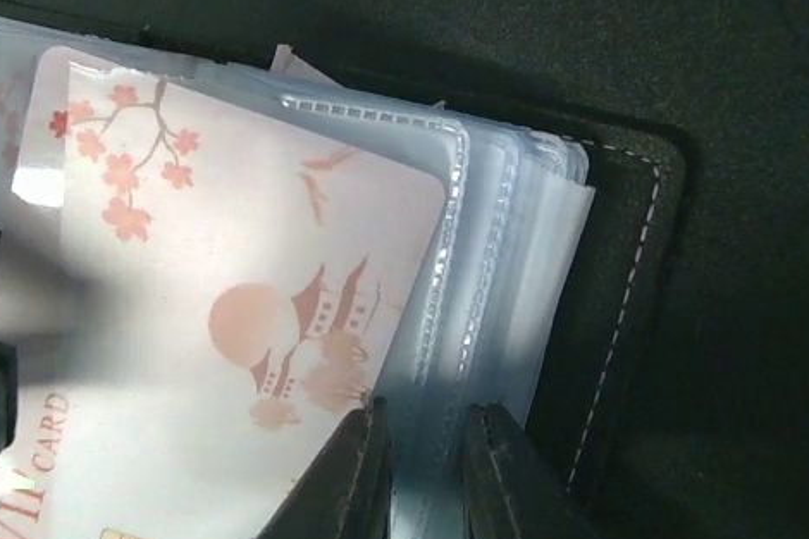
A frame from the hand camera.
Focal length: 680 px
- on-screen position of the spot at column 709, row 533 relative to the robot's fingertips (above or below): below
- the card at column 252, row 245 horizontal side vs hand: left
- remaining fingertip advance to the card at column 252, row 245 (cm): 1.0
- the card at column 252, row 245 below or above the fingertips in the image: above
